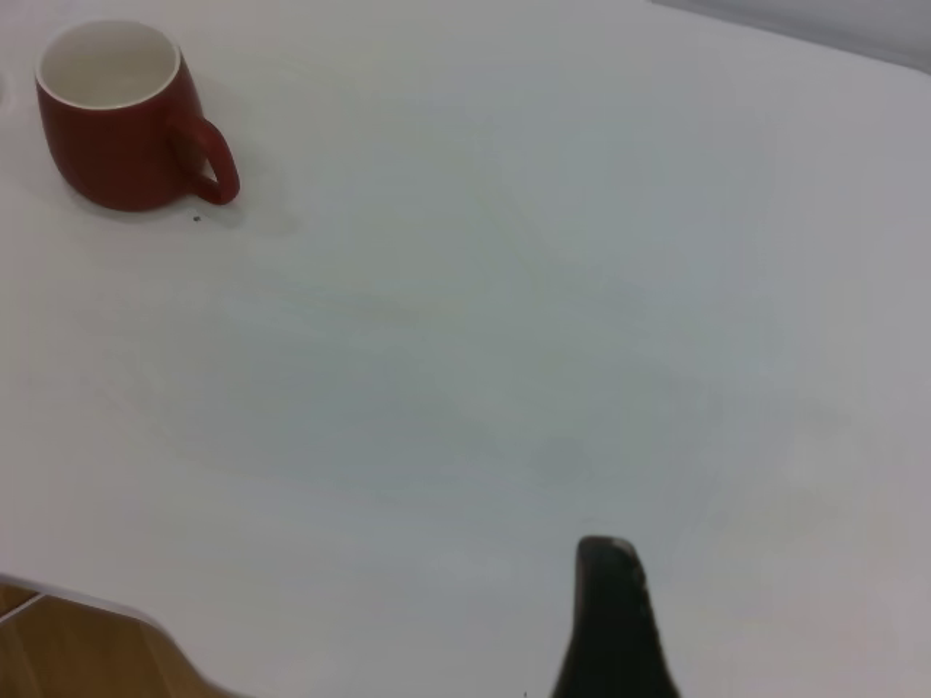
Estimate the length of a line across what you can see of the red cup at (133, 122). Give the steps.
True span ≈ 9.4 cm
Edge pixels: (55, 162), (195, 91)
Span in pixels = √((195 - 55)² + (162 - 91)²) = 157 px
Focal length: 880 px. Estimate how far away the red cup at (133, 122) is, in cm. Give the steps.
Distance = focal length × true span / span in pixels = 880 × 9.4 / 157 = 52.7 cm
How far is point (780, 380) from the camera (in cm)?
54.7
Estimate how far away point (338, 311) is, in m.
0.55
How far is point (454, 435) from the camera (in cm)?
50.9
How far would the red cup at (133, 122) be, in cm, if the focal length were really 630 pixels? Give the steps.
Distance = focal length × true span / span in pixels = 630 × 9.4 / 157 = 37.7 cm
